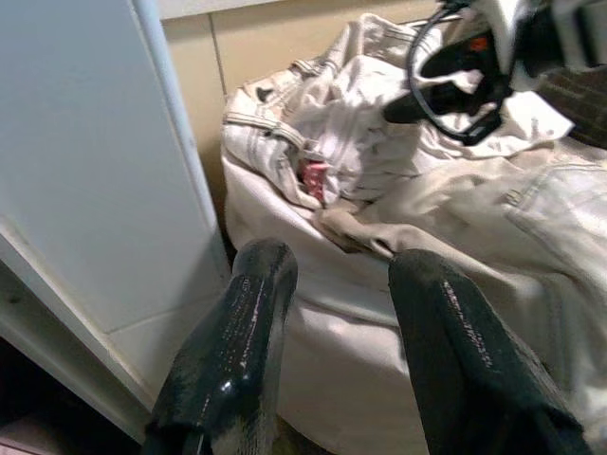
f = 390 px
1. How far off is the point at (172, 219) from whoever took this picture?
Roughly 12.3 inches.
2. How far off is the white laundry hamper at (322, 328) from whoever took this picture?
Roughly 11.5 inches.
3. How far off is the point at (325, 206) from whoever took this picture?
Roughly 13.0 inches.
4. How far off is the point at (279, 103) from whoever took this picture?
Roughly 13.2 inches.
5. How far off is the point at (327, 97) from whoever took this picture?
Roughly 14.3 inches.
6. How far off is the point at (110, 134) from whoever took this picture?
Roughly 9.5 inches.
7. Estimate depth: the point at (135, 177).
Roughly 10.7 inches.
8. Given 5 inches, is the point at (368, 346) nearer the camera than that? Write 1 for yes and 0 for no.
0
